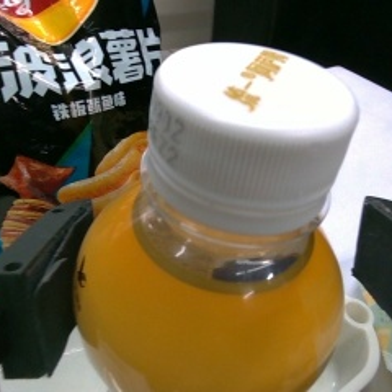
Query: depth from camera for the white cap at pixel [250, 123]
Roughly is fine.
Result: 5 centimeters
Query: How much is the distance from the white cap at pixel [250, 123] to the spot at pixel [77, 236]? Roughly is fine.
Result: 5 centimeters
Query: Tell me if the bottle at pixel [206, 326] is nearer to the camera than 9.6 centimeters.
Result: Yes
Query: Guess how far the spot at pixel [84, 100] is from the lens. Roughly is fine.
Result: 15 centimeters
Query: Report the depth value at the chips bag at pixel [8, 105]. Roughly is fine.
Result: 14 centimeters
